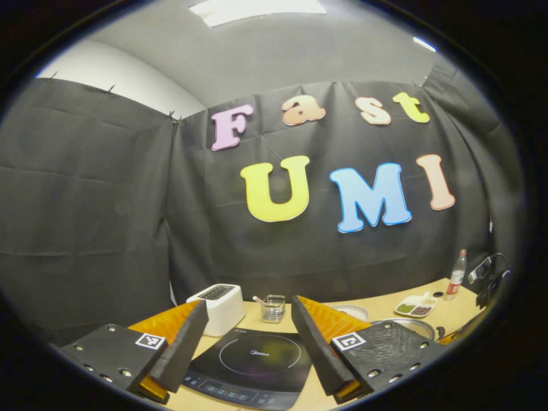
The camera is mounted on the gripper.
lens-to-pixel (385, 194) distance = 763 mm
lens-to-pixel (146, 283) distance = 708 mm
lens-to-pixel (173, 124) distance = 1229 mm
